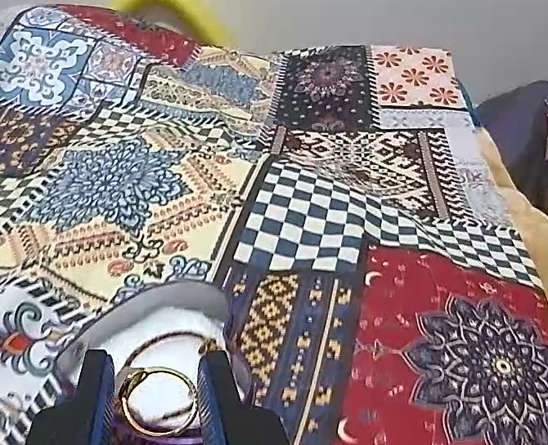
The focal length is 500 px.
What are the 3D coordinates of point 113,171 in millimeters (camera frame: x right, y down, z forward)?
(-129, -42, 395)

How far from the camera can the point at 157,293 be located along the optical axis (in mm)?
274

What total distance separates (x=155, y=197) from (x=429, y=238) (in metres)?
0.21

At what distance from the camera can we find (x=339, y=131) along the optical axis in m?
0.65

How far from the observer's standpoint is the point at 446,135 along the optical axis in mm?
611

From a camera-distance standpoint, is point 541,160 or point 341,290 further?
point 541,160

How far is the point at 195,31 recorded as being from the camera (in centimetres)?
135.4

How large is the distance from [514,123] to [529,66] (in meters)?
0.28

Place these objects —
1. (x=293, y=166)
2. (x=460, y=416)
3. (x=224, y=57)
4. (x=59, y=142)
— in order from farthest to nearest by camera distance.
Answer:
(x=224, y=57) → (x=59, y=142) → (x=293, y=166) → (x=460, y=416)

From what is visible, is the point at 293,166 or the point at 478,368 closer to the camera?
the point at 478,368

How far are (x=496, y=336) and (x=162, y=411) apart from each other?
0.652 ft

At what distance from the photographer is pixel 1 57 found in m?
0.57

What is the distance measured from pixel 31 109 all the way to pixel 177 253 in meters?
0.36

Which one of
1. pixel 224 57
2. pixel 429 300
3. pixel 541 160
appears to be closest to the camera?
pixel 429 300

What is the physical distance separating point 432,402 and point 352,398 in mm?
43

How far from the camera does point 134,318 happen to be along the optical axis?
0.27m

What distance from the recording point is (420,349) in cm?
27.2

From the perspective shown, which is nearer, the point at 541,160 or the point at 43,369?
the point at 43,369

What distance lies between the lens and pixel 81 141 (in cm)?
51.1

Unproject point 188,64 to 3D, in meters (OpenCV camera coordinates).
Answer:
(-0.121, -0.239, 0.727)

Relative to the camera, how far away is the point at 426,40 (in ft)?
4.48

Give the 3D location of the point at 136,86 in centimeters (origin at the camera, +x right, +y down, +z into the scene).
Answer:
(-16.7, -17.2, 60.0)

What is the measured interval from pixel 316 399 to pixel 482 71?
1.43m
